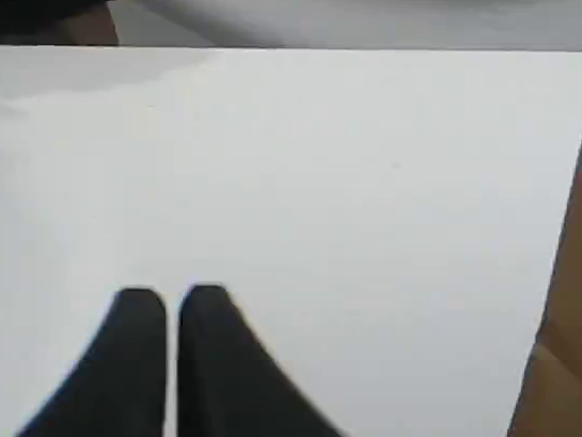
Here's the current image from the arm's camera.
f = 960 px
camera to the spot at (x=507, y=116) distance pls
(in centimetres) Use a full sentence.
Measured from the camera, the spot at (x=507, y=116) is 60.2 centimetres away.

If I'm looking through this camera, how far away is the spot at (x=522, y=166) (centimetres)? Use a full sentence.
Relative to the camera, the spot at (x=522, y=166) sits at a depth of 54.7 centimetres.

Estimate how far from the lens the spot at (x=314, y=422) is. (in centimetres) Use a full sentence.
The spot at (x=314, y=422) sits 8.7 centimetres from the camera.

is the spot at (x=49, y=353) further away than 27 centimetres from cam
yep

